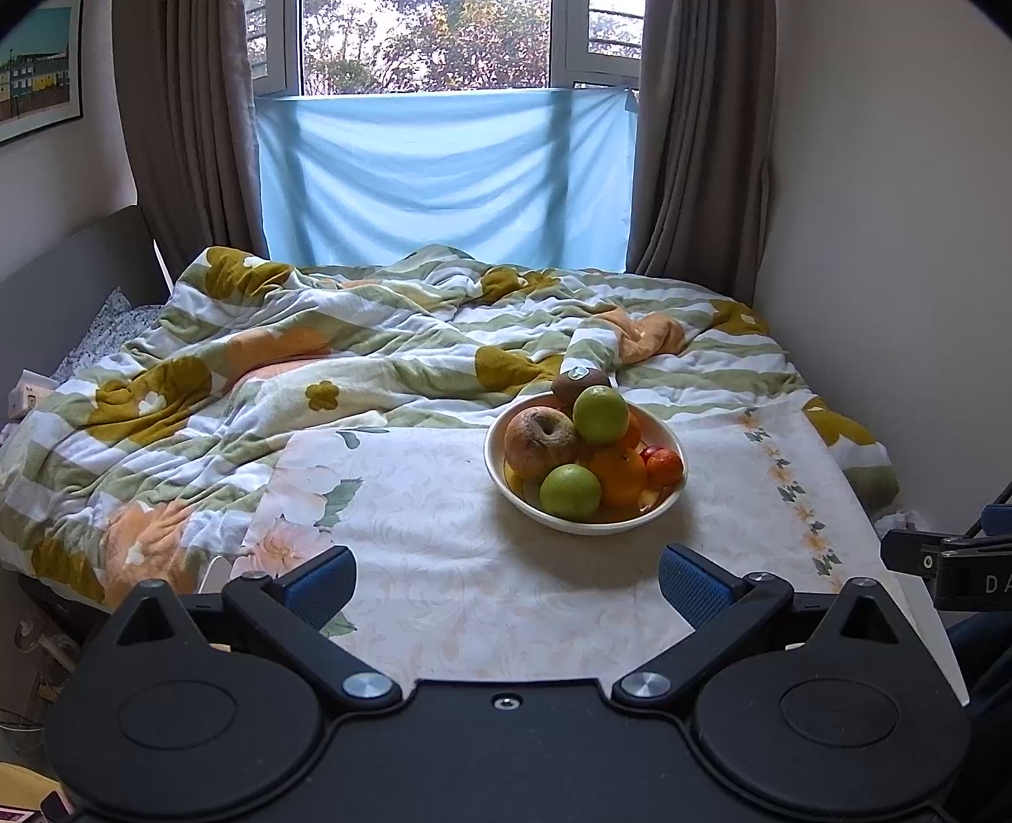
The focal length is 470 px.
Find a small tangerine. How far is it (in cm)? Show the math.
Position in the image: (665, 467)
Opposite edges: (659, 447), (668, 486)
Span in pixels = sqrt((668 - 659)^2 + (486 - 447)^2) = 40 px
Physical span: about 3.7 cm
Depth = focal length * physical span / span in pixels = 470 * 3.7 / 40 = 43.5 cm
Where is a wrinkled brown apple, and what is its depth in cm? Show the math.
Position in the image: (541, 444)
Opposite edges: (504, 462), (571, 421)
Span in pixels = sqrt((571 - 504)^2 + (462 - 421)^2) = 79 px
Physical span: about 7.0 cm
Depth = focal length * physical span / span in pixels = 470 * 7.0 / 79 = 41.6 cm
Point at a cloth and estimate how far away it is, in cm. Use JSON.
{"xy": [443, 539], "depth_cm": 40.0}
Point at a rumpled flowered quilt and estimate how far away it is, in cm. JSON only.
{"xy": [285, 355], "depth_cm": 90.8}
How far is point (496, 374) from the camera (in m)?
0.867
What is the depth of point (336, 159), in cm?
130.1
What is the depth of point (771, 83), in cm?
94.1
